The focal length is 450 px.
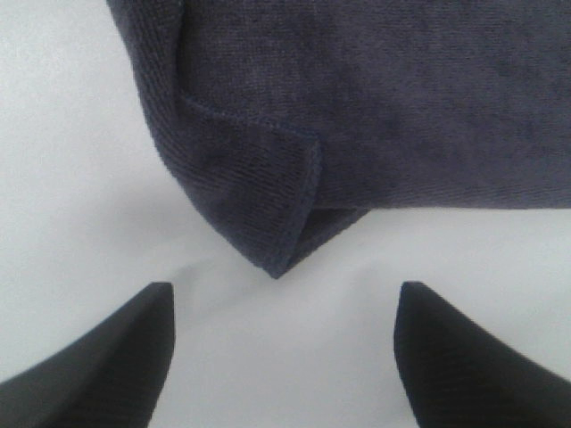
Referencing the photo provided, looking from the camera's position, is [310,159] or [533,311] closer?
[310,159]

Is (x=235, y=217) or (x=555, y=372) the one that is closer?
(x=235, y=217)

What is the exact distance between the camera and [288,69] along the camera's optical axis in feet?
0.470

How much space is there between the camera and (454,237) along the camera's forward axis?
185mm

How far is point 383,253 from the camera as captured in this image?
16.9 centimetres

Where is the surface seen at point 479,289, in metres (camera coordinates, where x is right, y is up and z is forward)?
(0.082, -0.038, 0.191)

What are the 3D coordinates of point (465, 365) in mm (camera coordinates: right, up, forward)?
(34, -31, 84)

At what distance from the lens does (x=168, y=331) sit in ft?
0.375

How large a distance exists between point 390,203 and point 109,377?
0.112 meters

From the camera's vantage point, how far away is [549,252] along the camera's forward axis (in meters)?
0.205

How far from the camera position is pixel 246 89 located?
5.48 inches

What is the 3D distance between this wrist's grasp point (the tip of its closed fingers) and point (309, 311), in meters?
0.042

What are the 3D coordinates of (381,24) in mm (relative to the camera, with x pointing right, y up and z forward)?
(33, 60, 155)

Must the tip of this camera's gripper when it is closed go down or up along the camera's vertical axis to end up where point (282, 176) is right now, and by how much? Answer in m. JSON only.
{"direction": "up", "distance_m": 0.038}

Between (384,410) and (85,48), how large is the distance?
16.7 cm

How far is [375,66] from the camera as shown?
156 mm

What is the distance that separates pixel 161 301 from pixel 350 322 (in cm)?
8.3

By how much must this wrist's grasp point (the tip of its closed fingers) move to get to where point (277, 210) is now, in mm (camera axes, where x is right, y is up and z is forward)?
(-3, 27, 23)

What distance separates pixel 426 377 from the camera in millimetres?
103

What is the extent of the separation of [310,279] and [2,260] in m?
0.095

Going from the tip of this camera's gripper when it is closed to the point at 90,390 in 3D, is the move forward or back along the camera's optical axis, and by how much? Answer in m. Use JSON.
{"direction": "back", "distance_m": 0.049}

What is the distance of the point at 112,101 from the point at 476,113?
131 millimetres

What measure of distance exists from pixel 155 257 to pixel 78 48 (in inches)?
2.57

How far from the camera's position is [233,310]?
0.492 feet
